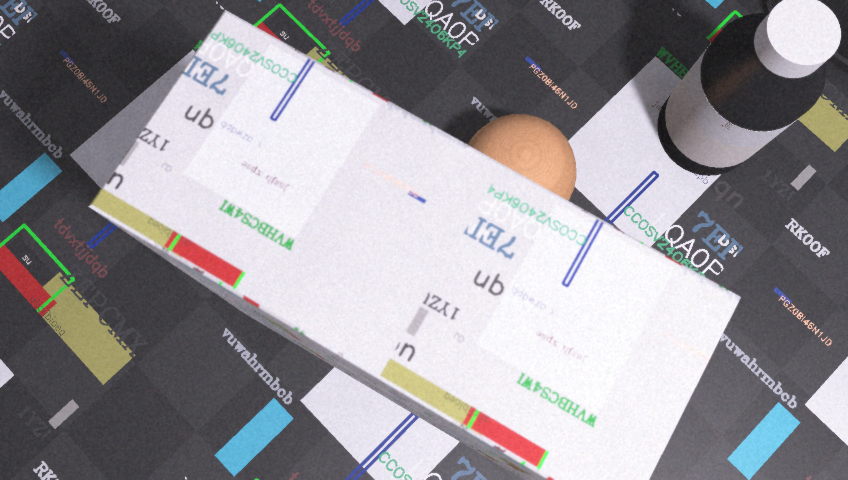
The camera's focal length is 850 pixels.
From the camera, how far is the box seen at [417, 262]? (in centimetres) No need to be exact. Depth: 22 centimeters.
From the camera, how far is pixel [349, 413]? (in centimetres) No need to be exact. Depth: 42 centimeters.
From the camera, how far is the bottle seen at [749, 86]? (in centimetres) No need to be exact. Depth: 36 centimeters.
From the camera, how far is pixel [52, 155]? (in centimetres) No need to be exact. Depth: 45 centimeters.
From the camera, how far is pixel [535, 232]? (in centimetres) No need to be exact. Depth: 22 centimeters.
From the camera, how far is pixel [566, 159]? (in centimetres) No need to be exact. Depth: 40 centimeters.
